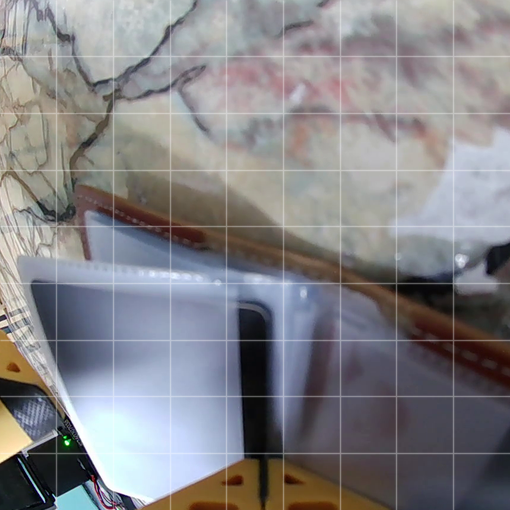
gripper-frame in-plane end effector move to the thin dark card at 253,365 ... Left by 0 centimeters, up by 3 centimeters.
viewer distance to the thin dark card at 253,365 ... 7 centimeters.
